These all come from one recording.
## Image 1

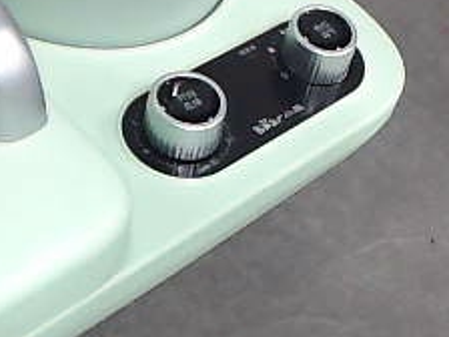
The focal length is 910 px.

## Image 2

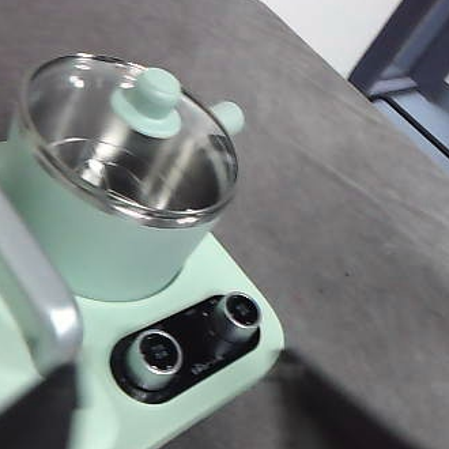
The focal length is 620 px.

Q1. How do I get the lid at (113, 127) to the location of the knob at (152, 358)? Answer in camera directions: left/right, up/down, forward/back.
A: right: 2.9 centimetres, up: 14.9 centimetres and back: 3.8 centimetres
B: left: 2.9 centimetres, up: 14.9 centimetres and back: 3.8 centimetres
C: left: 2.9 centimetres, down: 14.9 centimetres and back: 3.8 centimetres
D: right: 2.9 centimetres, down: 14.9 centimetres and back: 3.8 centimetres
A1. D

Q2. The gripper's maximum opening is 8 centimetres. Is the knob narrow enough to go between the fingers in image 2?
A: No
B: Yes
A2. B

